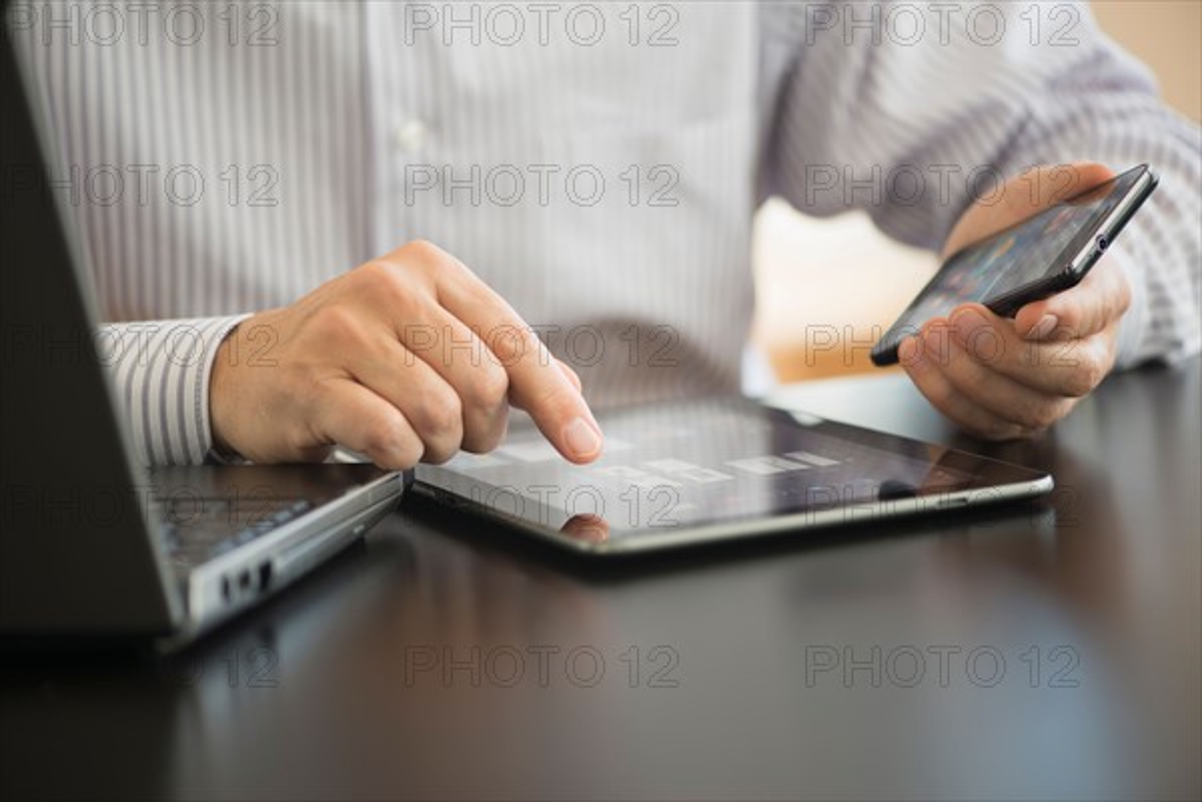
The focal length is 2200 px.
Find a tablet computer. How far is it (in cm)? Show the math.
Location: (716, 476)
Opposite edges: (415, 488), (1046, 476)
Size in the image = √((1046 − 415)² + (488 − 476)²) = 631 px
Physical size ≈ 25.2 cm
Depth = focal length × physical size ÷ size in the image = 2200 × 25.2 ÷ 631 = 87.9 cm
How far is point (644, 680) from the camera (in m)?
0.697
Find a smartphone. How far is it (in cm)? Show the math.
Location: (1026, 257)
Opposite edges: (872, 349), (1154, 185)
Size in the image = √((1154 − 872)² + (349 − 185)²) = 326 px
Physical size ≈ 14.6 cm
Depth = focal length × physical size ÷ size in the image = 2200 × 14.6 ÷ 326 = 98.5 cm
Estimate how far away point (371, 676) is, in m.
0.704
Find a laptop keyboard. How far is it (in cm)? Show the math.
Location: (219, 524)
Opposite edges: (163, 534), (311, 506)
Size in the image = √((311 − 163)² + (534 − 506)²) = 151 px
Physical size ≈ 5.3 cm
Depth = focal length × physical size ÷ size in the image = 2200 × 5.3 ÷ 151 = 77.2 cm
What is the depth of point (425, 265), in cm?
91.4
